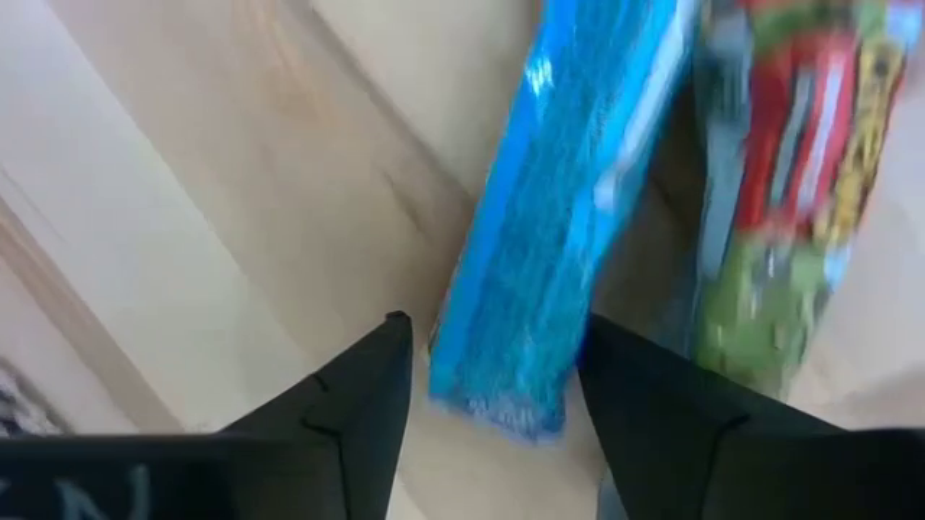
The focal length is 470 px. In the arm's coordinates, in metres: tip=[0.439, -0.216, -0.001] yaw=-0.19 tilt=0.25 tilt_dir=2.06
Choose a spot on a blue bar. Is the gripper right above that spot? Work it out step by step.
Blue bar: at (557, 246)
Where the gripper would land: (504, 336)
Offset right in the image ≈ 0.010 m
Offset up in the image ≈ 0.023 m
Image right, in the arm's axes = (cos(yaw), sin(yaw)) = (cos(-0.19), sin(-0.19)) = (0.982, -0.189)
Image up, in the arm's axes = (-sin(yaw), cos(yaw)) = (0.189, 0.982)
Move = offset right × image right + offset up × image up = 0.010 × (0.982, -0.189) + 0.023 × (0.189, 0.982) = (0.014, 0.021) m
Target = tip + move = (0.439, -0.216) + (0.014, 0.021) = (0.453, -0.195) m
Distance to move = √(0.014² + 0.021²) = 0.025 m
Lined up (within 0.02 m)? 0.025 ≥ 0.02, so no
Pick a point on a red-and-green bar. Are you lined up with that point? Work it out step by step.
Red-and-green bar: at (766, 189)
Where the gripper would land: (504, 336)
Offset right in the image ≈ 0.042 m
Offset up in the image ≈ 0.035 m
Image right, in the arm's axes = (cos(yaw), sin(yaw)) = (cos(-0.19), sin(-0.19)) = (0.982, -0.189)
Image up, in the arm's axes = (-sin(yaw), cos(yaw)) = (0.189, 0.982)
Move = offset right × image right + offset up × image up = 0.042 × (0.982, -0.189) + 0.035 × (0.189, 0.982) = (0.048, 0.026) m
Target = tip + move = (0.439, -0.216) + (0.048, 0.026) = (0.487, -0.190) m
Distance to move = √(0.048² + 0.026²) = 0.055 m
Lined up (within 0.02 m)? 0.055 ≥ 0.02, so no
